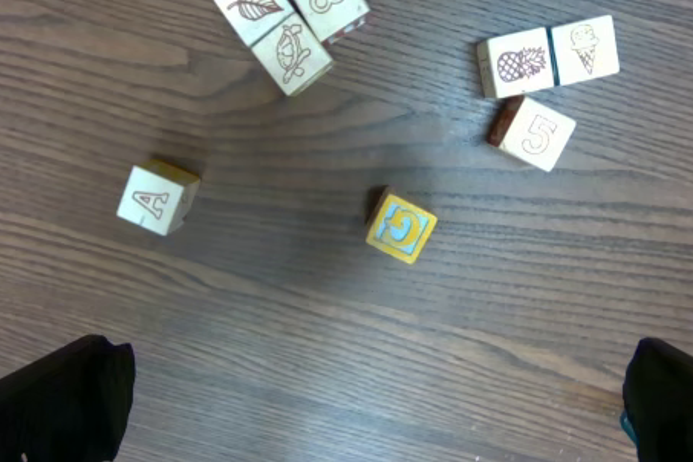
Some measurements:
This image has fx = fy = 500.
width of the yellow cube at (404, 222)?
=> 32 mm
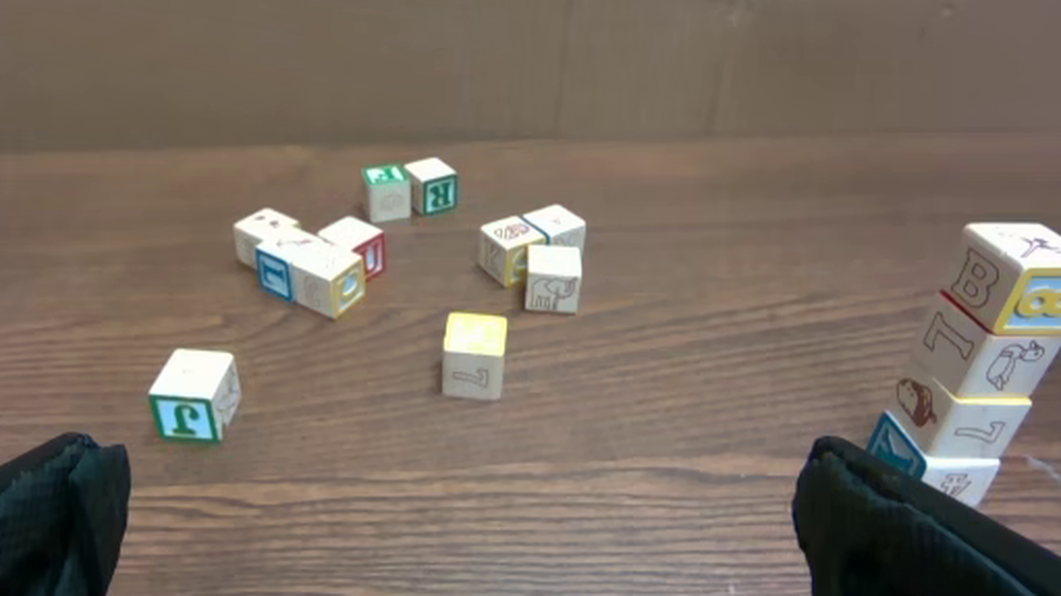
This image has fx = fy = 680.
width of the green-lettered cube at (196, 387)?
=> 41 mm
